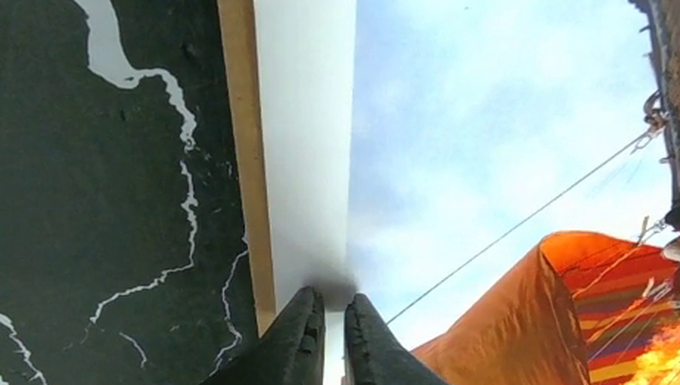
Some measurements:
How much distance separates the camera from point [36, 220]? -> Depth: 13.1 cm.
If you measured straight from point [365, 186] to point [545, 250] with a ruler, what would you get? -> That's roughly 4.8 cm.
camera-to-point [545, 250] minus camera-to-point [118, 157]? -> About 2.3 cm further away.
